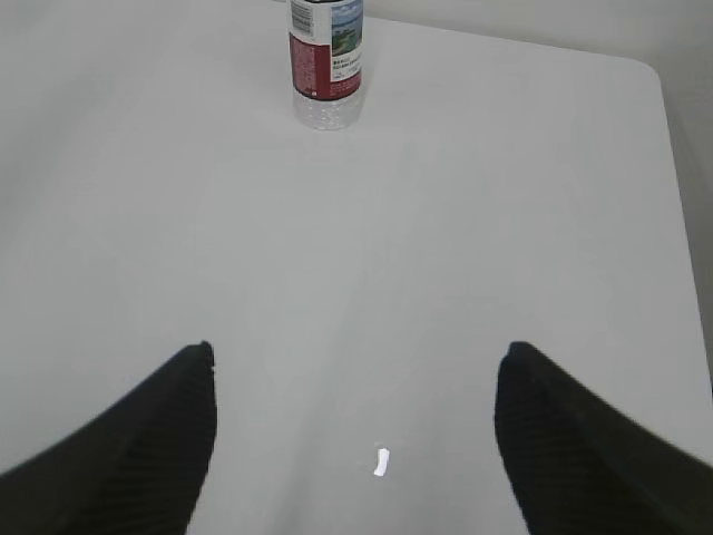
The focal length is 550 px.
distance camera the spot at pixel 509,45
Its depth is about 23.6 inches.
At what distance from the camera does the spot at pixel 332,477 appear?
I'd estimate 12.5 inches.
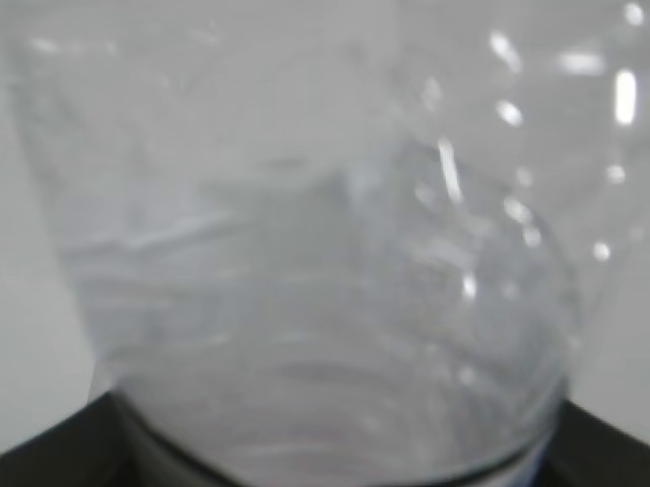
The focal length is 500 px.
distance camera the spot at pixel 623,387
Its depth is about 12.1 inches.
At what distance from the camera does the spot at pixel 11,304 appear?
I'd estimate 13.0 inches.
